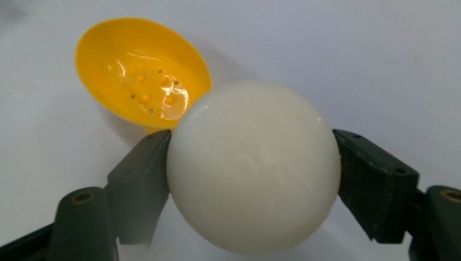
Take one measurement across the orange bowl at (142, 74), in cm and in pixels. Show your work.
Physical size ≈ 8.0 cm
Edges: (104, 106), (174, 31)
Size in the image = sqrt((174 - 104)^2 + (106 - 31)^2) = 103 px
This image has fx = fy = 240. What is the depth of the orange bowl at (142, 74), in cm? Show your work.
Distance = focal length * physical size / size in the image = 240 * 8.0 / 103 = 18.6 cm
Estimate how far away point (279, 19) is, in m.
0.242
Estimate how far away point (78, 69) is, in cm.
17.7
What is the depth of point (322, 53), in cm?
22.1
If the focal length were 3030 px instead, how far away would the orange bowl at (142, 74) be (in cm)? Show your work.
Distance = focal length * physical size / size in the image = 3030 * 8.0 / 103 = 235.3 cm
